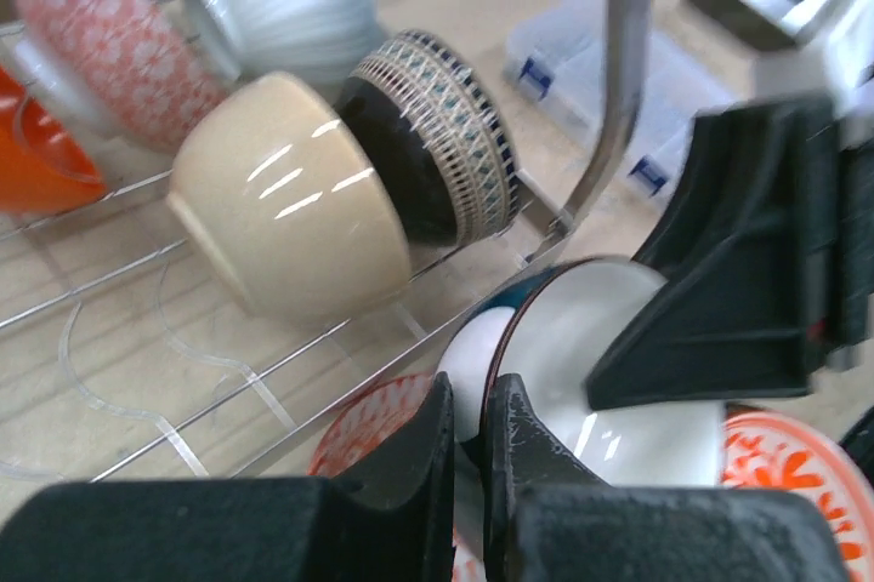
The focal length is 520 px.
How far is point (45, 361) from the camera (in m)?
0.258
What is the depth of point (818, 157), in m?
0.163
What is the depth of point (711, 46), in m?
0.557
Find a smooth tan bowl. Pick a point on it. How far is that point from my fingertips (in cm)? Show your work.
Where the fingertips would meet: pixel (485, 384), depth ≈ 14.8 cm
Smooth tan bowl: pixel (278, 200), depth ≈ 18.7 cm
Forward = object depth - fingertip depth = 18.7 - 14.8 = 3.9 cm
Right of the fingertips ≈ -7.7 cm
Down from the fingertips ≈ -5.9 cm
Total distance = sqrt(forward^2 + right^2 + down^2) = sqrt(3.9^2 + (-7.7)^2 + (-5.9)^2) = 10.5 cm
